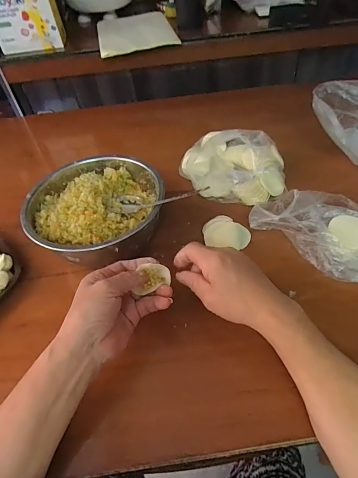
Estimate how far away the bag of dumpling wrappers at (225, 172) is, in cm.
55.6
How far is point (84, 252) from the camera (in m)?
0.441
